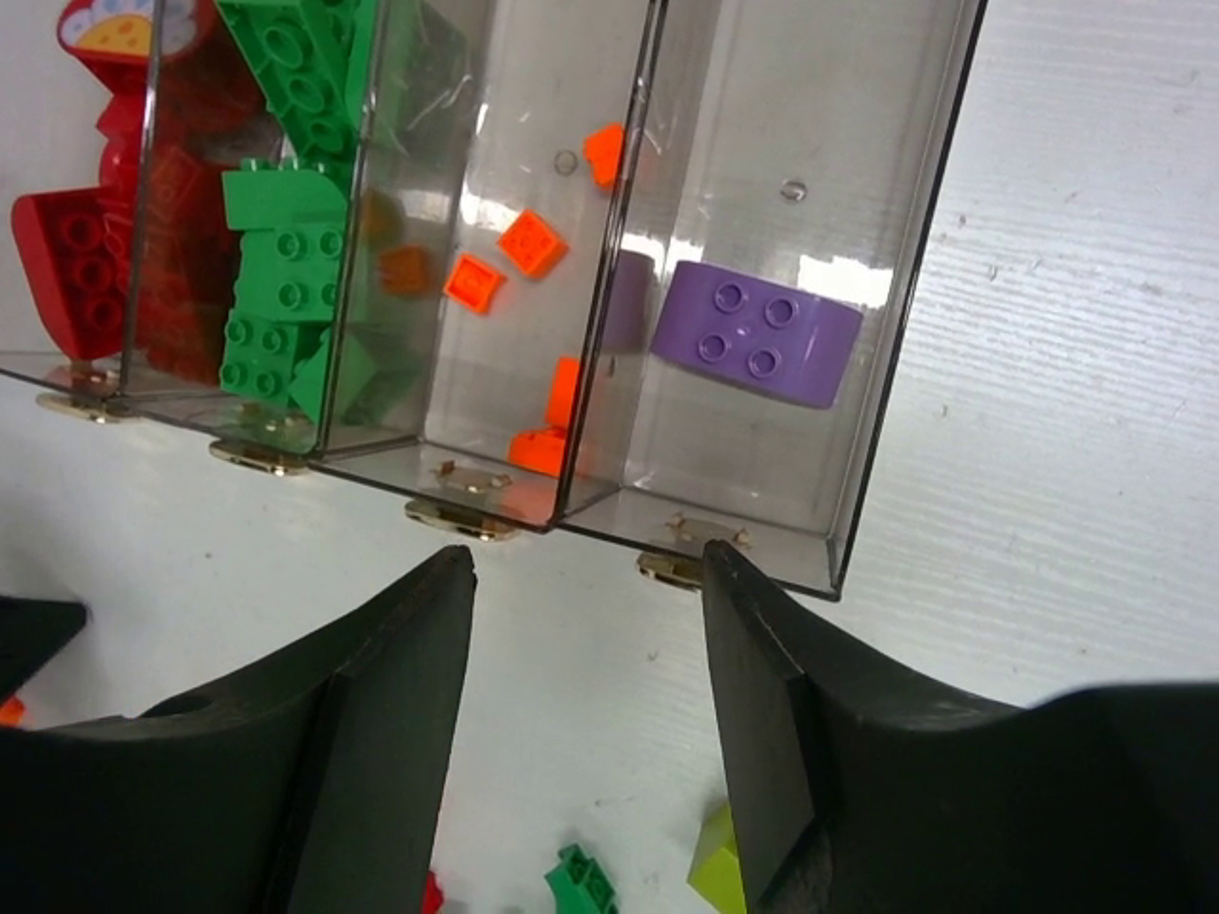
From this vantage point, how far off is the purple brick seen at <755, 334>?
Around 229 millimeters.
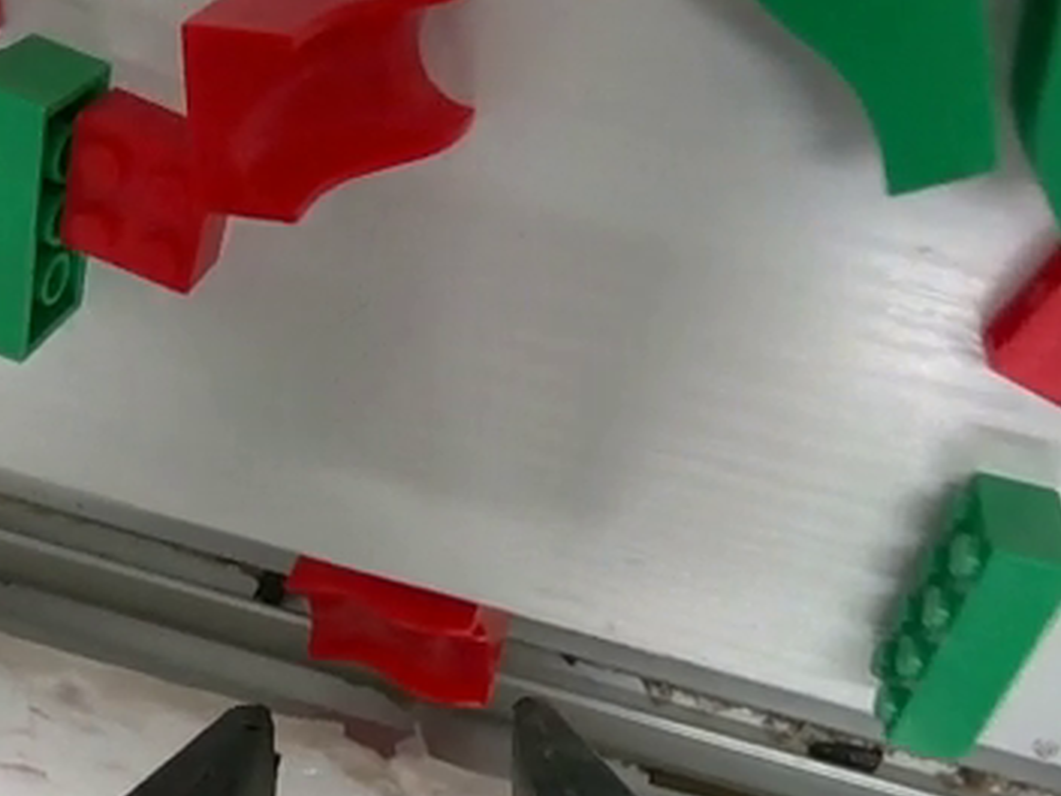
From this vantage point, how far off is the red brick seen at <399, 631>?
Around 176 millimeters.
